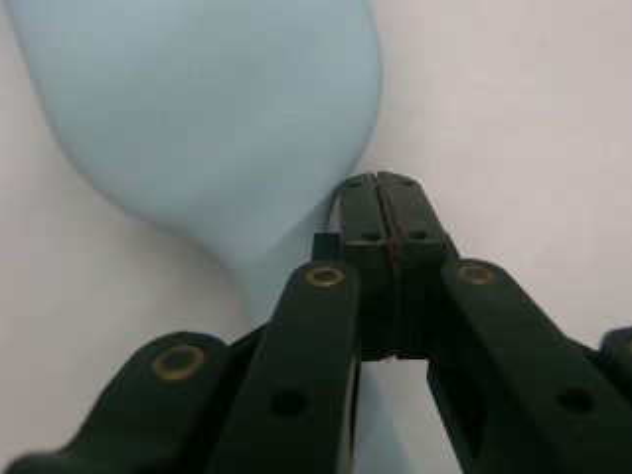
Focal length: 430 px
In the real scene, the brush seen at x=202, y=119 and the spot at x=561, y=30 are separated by 12.0 cm, point to point.
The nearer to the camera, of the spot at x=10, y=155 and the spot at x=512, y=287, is the spot at x=512, y=287.
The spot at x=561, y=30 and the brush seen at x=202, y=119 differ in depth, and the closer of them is the brush seen at x=202, y=119.
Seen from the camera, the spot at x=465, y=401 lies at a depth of 7.0 cm.
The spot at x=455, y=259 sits 7.8 cm from the camera.
